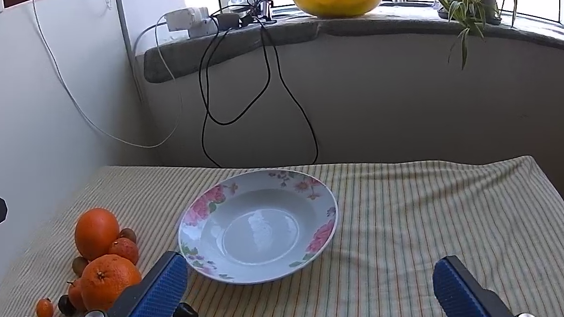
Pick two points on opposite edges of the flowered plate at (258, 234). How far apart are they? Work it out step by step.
Real size ~ 17.4 cm
Opposite edges: (179, 248), (337, 205)
Size in the image = sqrt((337 - 179)**2 + (248 - 205)**2) = 164 px
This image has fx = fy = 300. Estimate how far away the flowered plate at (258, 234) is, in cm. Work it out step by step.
Depth = focal length * real size / size in the image = 300 * 17.4 / 164 = 31.8 cm
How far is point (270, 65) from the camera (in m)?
0.555
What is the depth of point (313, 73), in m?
0.556
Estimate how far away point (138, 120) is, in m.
0.651
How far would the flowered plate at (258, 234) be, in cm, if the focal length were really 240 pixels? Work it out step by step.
Depth = focal length * real size / size in the image = 240 * 17.4 / 164 = 25.5 cm
